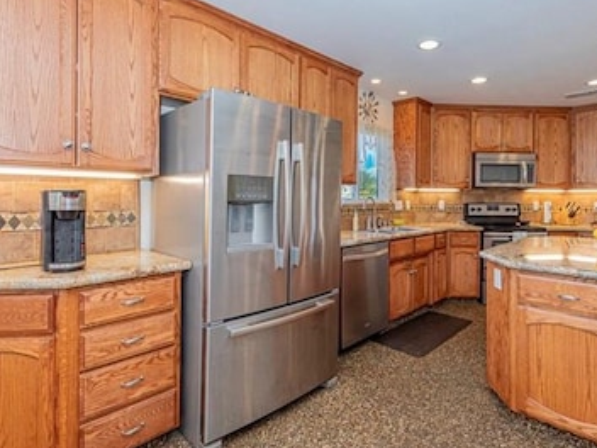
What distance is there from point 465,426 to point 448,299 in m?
2.50

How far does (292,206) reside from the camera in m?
2.27

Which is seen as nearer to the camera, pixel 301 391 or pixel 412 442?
pixel 412 442

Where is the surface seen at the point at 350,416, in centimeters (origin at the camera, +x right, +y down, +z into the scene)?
(33, 109, 232)

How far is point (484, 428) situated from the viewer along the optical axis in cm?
210

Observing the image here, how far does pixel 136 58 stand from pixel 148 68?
0.07 m

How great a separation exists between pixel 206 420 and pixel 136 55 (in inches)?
75.6

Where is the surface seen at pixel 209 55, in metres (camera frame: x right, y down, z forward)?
(-0.53, -1.07, 2.47)

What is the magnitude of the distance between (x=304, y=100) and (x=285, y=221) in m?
1.26

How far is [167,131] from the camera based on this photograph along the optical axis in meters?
2.33

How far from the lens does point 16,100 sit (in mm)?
1906

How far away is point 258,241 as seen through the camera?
223cm

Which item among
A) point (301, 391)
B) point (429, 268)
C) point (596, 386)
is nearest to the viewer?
point (596, 386)

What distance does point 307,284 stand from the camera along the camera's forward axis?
7.91 feet

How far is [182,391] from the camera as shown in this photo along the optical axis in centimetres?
221

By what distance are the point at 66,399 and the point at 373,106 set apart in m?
3.76

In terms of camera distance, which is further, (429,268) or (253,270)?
(429,268)

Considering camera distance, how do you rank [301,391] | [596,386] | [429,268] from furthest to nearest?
1. [429,268]
2. [301,391]
3. [596,386]

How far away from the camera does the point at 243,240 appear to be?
2202mm

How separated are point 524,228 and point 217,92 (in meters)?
3.97

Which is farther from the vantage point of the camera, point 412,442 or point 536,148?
point 536,148

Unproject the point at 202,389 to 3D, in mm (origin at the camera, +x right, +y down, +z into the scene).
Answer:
(-438, 795, 2073)

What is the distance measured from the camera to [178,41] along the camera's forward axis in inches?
92.0
